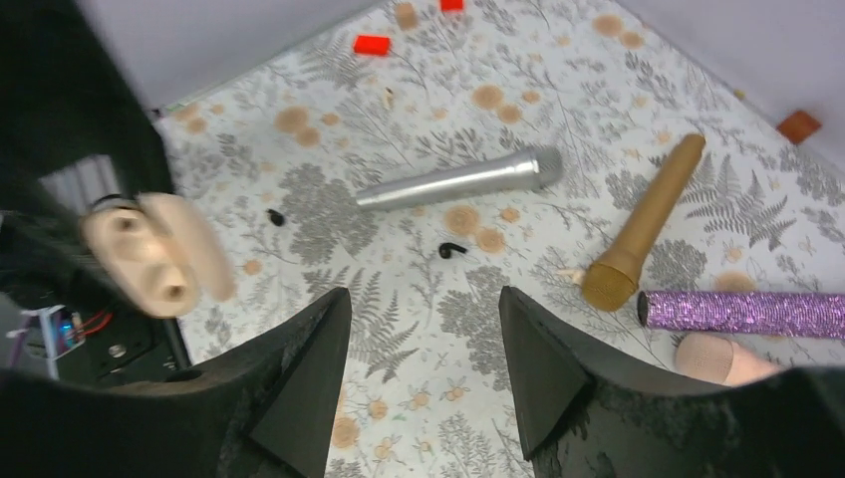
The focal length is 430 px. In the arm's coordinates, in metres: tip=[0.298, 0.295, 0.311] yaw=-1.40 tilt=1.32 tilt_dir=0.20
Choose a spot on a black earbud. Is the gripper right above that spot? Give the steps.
Black earbud: pixel (447, 246)
Where the gripper would land: (462, 394)
Offset right in the image ≈ -0.009 m
Offset up in the image ≈ 0.153 m
Image right, in the arm's axes = (cos(yaw), sin(yaw)) = (cos(-1.40), sin(-1.40)) = (0.170, -0.985)
Image up, in the arm's axes = (-sin(yaw), cos(yaw)) = (0.985, 0.170)
Move = offset right × image right + offset up × image up = -0.009 × (0.170, -0.985) + 0.153 × (0.985, 0.170) = (0.149, 0.035) m
Goal = tip + move = (0.298, 0.295) + (0.149, 0.035) = (0.447, 0.330) m
Distance to move = √(0.149² + 0.035²) = 0.153 m
Lined up (within 0.02 m)? 0.153 ≥ 0.02, so no
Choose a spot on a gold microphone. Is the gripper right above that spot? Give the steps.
Gold microphone: pixel (611, 278)
Where the gripper would land: (462, 394)
Offset right in the image ≈ 0.147 m
Offset up in the image ≈ 0.097 m
Image right, in the arm's axes = (cos(yaw), sin(yaw)) = (cos(-1.40), sin(-1.40)) = (0.170, -0.985)
Image up, in the arm's axes = (-sin(yaw), cos(yaw)) = (0.985, 0.170)
Move = offset right × image right + offset up × image up = 0.147 × (0.170, -0.985) + 0.097 × (0.985, 0.170) = (0.121, -0.128) m
Goal = tip + move = (0.298, 0.295) + (0.121, -0.128) = (0.419, 0.167) m
Distance to move = √(0.121² + (-0.128)²) = 0.176 m
Lined up (within 0.02 m)? 0.176 ≥ 0.02, so no
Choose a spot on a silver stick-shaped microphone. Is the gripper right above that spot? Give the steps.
Silver stick-shaped microphone: pixel (529, 168)
Where the gripper would land: (462, 394)
Offset right in the image ≈ 0.082 m
Offset up in the image ≈ 0.224 m
Image right, in the arm's axes = (cos(yaw), sin(yaw)) = (cos(-1.40), sin(-1.40)) = (0.170, -0.985)
Image up, in the arm's axes = (-sin(yaw), cos(yaw)) = (0.985, 0.170)
Move = offset right × image right + offset up × image up = 0.082 × (0.170, -0.985) + 0.224 × (0.985, 0.170) = (0.235, -0.043) m
Goal = tip + move = (0.298, 0.295) + (0.235, -0.043) = (0.533, 0.252) m
Distance to move = √(0.235² + (-0.043)²) = 0.239 m
Lined up (within 0.02 m)? 0.239 ≥ 0.02, so no
